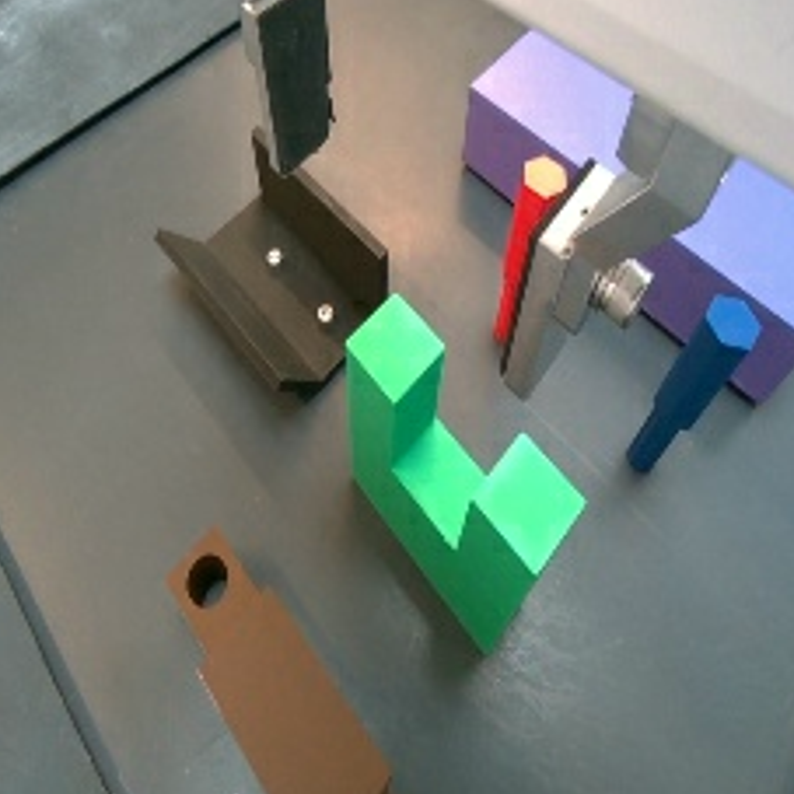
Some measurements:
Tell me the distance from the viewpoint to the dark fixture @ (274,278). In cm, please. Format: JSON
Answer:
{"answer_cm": 36.4}
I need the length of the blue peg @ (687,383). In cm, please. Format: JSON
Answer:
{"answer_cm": 9.7}
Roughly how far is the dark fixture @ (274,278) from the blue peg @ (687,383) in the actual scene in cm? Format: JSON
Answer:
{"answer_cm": 24.4}
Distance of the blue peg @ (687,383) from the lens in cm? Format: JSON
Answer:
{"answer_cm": 25.0}
